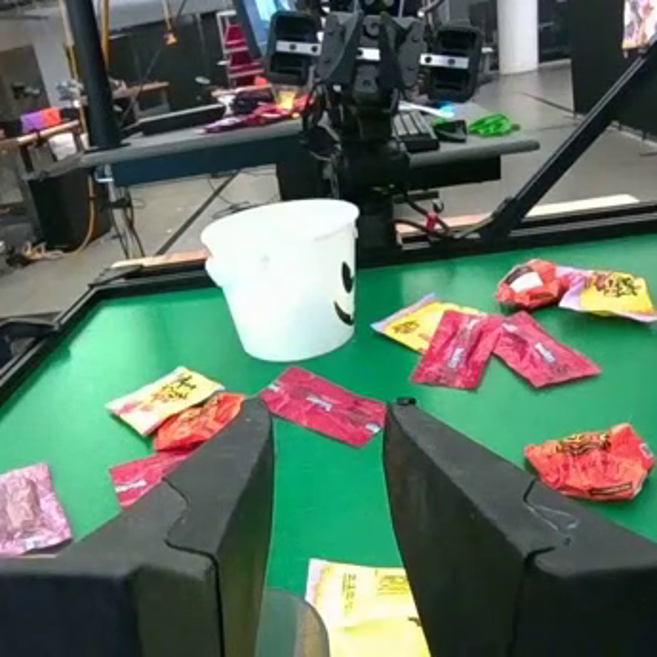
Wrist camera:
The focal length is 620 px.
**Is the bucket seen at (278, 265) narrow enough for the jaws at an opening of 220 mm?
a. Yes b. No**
a. Yes

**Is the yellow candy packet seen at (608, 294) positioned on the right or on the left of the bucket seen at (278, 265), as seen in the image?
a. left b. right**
b. right

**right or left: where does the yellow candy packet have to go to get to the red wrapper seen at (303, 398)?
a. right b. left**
b. left

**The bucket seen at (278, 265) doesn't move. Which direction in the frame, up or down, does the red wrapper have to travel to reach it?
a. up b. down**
a. up

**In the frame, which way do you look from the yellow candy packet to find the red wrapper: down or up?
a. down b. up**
a. down

